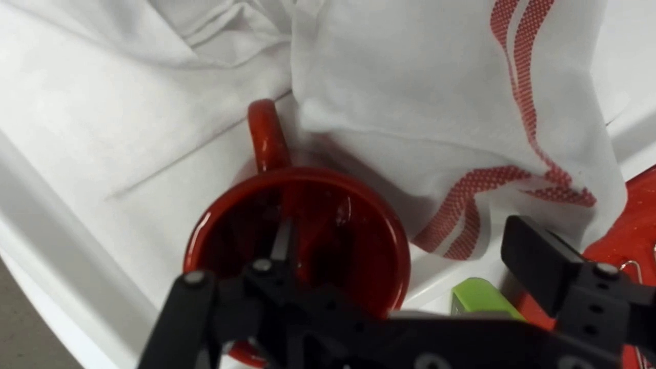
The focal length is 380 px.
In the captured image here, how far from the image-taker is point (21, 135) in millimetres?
201

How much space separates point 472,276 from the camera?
25.1 centimetres

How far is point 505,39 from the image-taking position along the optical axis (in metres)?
0.161

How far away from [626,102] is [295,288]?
21.4cm

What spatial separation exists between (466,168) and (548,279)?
50mm

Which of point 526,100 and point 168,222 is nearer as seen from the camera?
point 526,100

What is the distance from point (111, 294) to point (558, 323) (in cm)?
22.9

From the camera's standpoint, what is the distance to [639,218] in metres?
0.249

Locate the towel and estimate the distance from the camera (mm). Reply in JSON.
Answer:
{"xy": [399, 93], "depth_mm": 111}

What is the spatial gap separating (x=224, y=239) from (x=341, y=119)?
0.097 m

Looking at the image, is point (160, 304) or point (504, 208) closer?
point (504, 208)

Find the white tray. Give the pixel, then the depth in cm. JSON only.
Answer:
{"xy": [56, 226], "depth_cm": 21.2}

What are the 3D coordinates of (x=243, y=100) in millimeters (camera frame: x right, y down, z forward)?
(-44, -44, 198)

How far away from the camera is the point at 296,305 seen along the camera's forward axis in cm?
9.2

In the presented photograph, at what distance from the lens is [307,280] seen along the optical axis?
0.181 metres

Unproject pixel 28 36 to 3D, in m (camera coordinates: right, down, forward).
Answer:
(-0.143, -0.071, 0.181)

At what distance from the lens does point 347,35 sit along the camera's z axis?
124 millimetres

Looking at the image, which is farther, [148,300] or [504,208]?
[148,300]

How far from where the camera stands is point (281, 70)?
19.1cm
